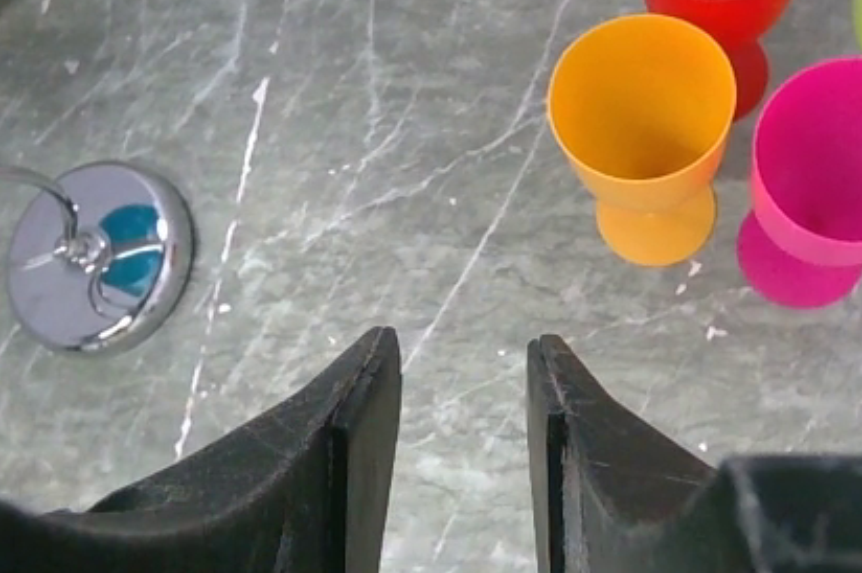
Q1. Cutting a strip off one side of this photo to lose the magenta cup located at column 858, row 141 but keep the orange cup located at column 643, row 84, which side should I cut, right or left?
A1. right

Q2. If the image were rotated 180 degrees, which side would the orange cup located at column 643, row 84 be on, left or right?
A2. left

Q3. Is the magenta cup located at column 858, row 141 inside a full-height crop that spans from the image's left edge to the gripper?
A3. no

